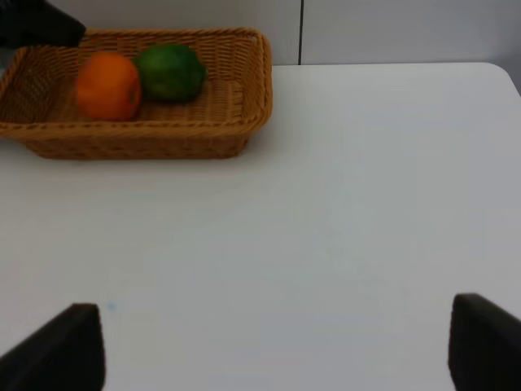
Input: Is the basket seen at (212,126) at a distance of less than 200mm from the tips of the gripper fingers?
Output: No.
